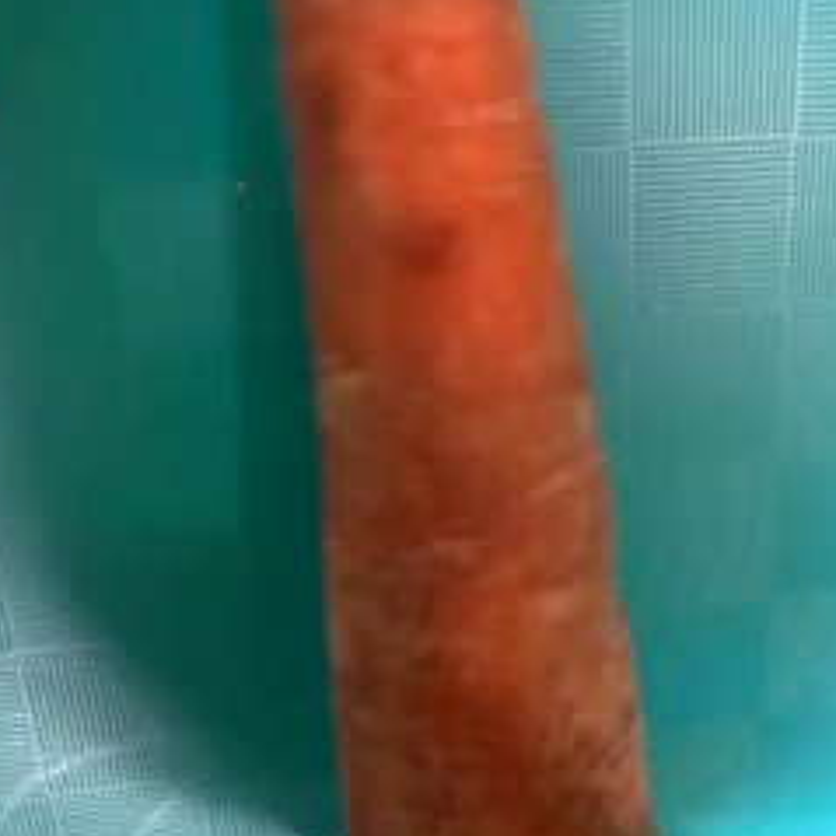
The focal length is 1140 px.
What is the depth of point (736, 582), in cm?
9.8
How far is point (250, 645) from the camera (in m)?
0.093
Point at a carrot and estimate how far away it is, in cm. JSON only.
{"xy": [484, 648], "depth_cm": 7.7}
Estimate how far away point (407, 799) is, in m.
0.080
